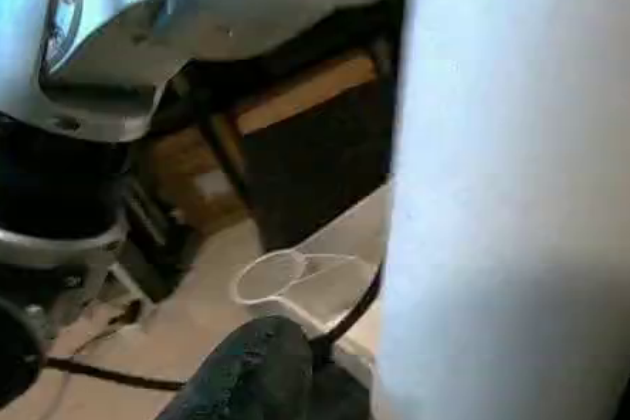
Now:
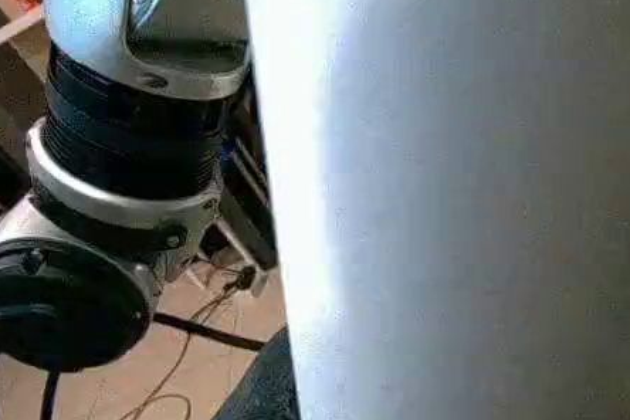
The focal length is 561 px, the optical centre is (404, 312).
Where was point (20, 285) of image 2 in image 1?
out of view
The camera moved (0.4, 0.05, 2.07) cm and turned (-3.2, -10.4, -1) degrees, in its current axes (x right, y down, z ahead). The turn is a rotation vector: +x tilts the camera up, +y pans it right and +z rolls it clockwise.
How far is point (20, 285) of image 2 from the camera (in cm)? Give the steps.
Match in image 1: out of view, so can't triangulate
Estimated depth: about 22.7 cm
